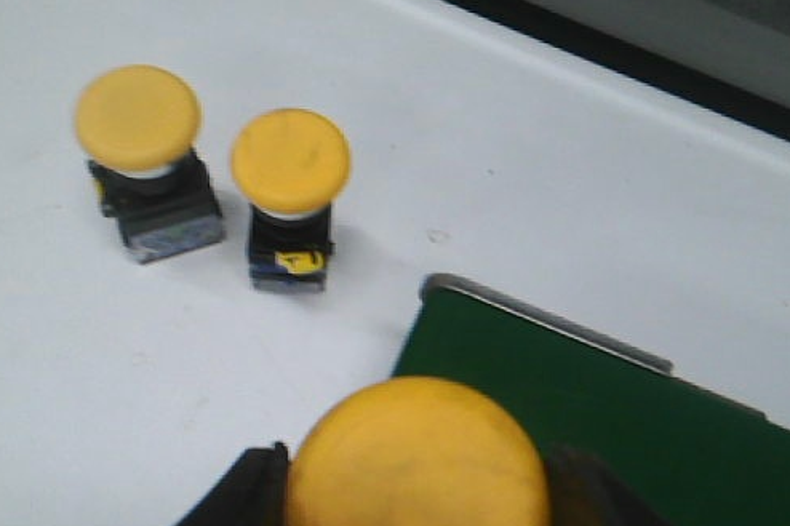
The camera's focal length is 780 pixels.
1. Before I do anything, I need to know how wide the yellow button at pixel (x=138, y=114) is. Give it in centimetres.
3.7 cm
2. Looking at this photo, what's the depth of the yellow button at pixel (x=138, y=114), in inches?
9.7 in
